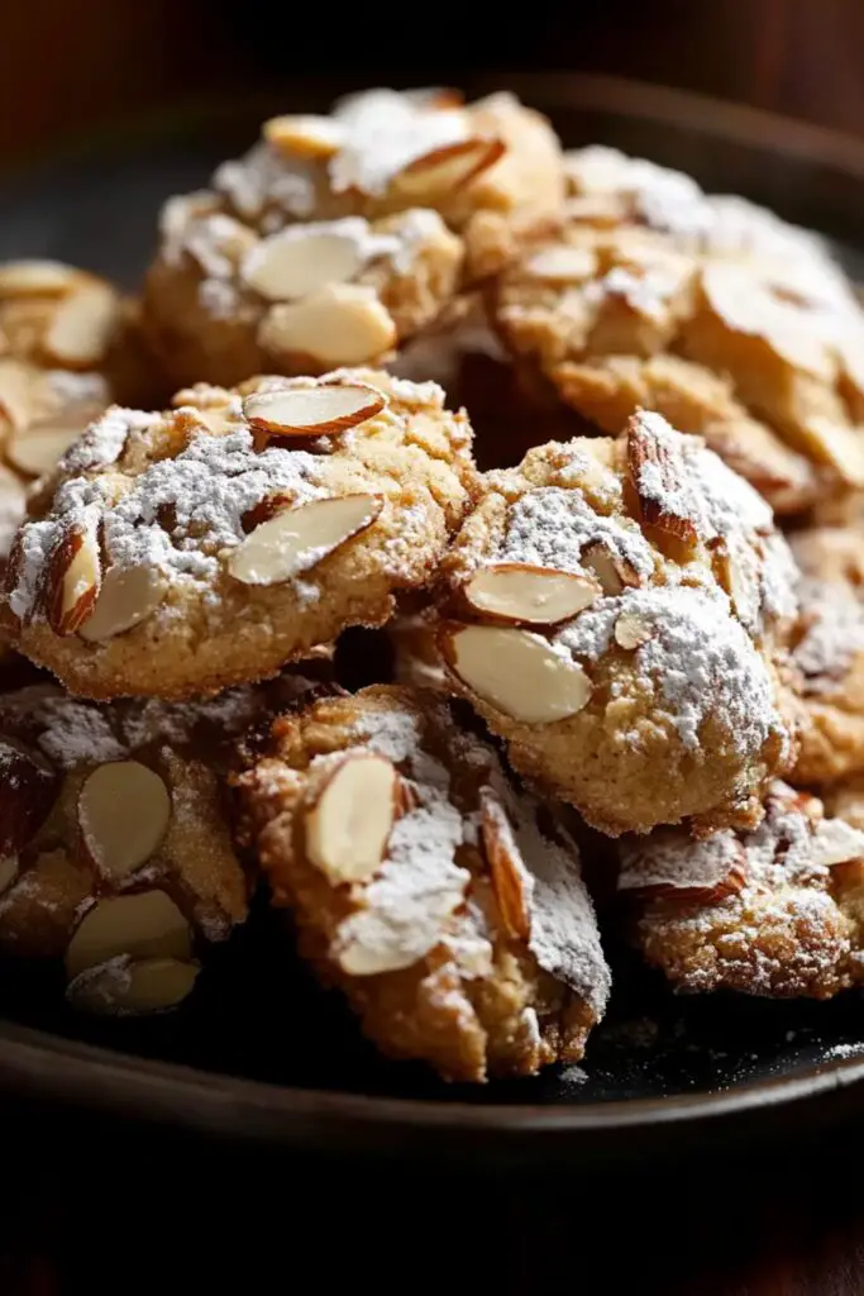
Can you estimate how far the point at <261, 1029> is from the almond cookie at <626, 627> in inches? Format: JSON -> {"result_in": 2.8}
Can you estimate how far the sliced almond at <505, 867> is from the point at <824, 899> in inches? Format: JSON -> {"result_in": 1.9}
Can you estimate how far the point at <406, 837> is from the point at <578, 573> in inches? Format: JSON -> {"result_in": 1.6}
